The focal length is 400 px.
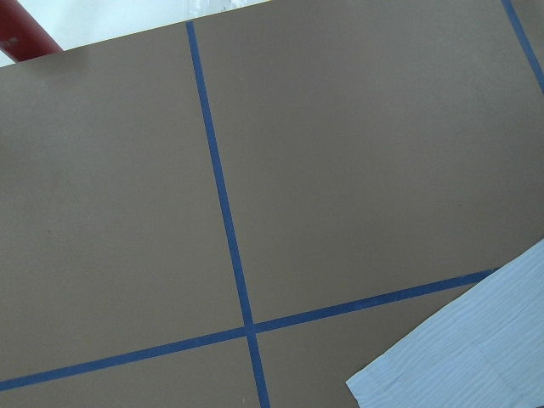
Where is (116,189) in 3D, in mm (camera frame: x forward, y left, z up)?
(472, 186, 21)

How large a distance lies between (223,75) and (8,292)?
1.182 ft

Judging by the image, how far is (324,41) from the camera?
0.499m

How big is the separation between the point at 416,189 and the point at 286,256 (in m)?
0.165

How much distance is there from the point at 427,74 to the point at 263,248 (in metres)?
0.288

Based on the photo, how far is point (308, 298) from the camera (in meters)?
0.427

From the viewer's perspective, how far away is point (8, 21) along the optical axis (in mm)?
502

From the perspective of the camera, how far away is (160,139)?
1.584 feet

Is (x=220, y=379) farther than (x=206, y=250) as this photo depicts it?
No

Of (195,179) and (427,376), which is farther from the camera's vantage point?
(195,179)

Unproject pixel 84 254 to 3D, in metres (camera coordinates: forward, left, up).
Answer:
(0.455, 0.216, -0.056)

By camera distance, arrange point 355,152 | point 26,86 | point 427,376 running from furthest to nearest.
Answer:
point 26,86 → point 355,152 → point 427,376

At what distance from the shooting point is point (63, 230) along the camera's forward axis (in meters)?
0.464

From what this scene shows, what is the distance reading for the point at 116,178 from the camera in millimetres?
475

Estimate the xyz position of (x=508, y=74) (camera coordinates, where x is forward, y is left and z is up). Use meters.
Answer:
(0.472, -0.283, 0.158)

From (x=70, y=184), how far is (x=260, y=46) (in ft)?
0.951

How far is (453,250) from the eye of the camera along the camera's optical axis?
42.8cm

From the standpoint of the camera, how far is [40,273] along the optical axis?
17.86 inches

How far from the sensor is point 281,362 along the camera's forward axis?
1.356ft

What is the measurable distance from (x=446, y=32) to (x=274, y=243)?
1.111 ft

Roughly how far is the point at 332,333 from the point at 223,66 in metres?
0.346

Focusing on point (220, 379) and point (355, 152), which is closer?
point (220, 379)

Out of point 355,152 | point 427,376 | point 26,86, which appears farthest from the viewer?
point 26,86
